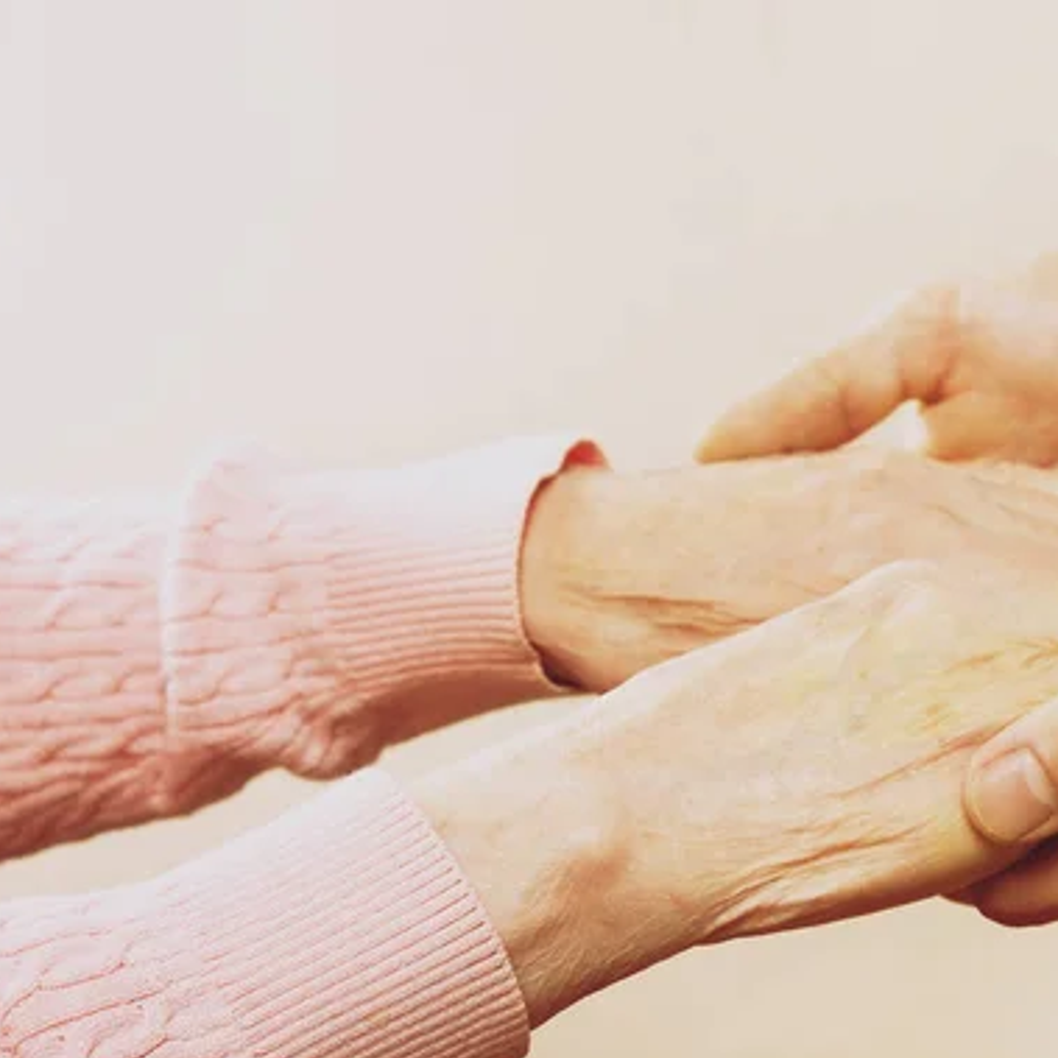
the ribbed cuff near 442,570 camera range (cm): 58
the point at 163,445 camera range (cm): 73
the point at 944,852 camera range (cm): 51
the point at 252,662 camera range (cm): 56
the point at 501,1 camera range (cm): 73
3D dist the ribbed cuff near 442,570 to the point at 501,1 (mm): 220
